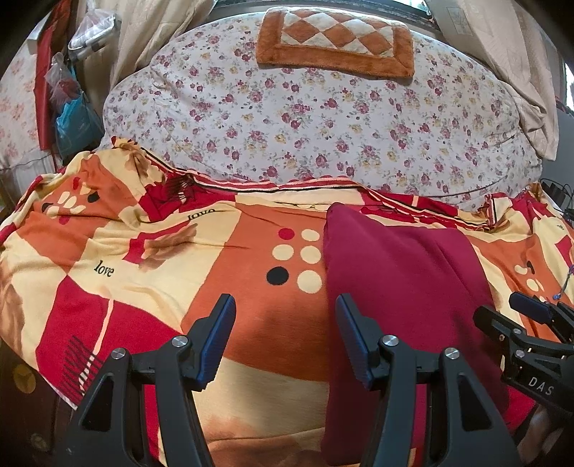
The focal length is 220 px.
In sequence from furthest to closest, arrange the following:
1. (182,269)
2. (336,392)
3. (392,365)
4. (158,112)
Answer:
(158,112)
(182,269)
(336,392)
(392,365)

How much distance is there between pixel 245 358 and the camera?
0.609 ft

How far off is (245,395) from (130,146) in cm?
62.6

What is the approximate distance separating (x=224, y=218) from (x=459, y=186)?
572 mm

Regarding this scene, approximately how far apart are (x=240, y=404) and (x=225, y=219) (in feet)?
0.979

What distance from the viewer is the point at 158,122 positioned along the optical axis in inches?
18.48

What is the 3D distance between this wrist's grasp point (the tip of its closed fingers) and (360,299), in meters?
0.081

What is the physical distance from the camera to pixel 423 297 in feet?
0.560

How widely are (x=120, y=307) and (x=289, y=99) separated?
20.34 inches

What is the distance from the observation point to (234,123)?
18.47 inches

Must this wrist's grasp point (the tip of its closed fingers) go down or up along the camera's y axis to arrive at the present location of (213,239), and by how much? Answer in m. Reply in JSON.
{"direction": "up", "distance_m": 0.037}

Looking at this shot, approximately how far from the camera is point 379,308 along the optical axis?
0.169 metres

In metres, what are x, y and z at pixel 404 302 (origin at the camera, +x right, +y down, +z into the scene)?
(0.103, 0.054, 0.171)

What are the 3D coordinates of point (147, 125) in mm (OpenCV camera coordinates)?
(-399, -328, 473)

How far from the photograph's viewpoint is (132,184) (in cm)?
38.4

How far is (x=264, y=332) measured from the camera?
208 millimetres

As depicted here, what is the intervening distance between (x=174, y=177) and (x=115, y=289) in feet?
0.948

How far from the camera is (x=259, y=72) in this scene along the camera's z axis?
0.428 meters

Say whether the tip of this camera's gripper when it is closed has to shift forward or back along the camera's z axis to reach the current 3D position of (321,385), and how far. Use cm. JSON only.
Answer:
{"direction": "forward", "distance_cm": 3.5}

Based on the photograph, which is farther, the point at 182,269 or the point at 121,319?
the point at 182,269

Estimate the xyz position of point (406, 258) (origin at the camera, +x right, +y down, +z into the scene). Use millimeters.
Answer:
(124, 18, 206)

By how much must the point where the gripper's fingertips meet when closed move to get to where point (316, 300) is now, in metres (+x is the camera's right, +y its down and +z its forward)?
(0.033, 0.032, 0.110)

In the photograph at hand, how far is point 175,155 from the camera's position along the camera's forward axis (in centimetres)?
47.8

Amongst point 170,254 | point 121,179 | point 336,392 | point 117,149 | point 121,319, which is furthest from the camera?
point 117,149

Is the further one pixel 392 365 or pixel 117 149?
pixel 117 149

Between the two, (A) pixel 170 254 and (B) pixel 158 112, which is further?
(B) pixel 158 112

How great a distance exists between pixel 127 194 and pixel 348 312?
0.471 m
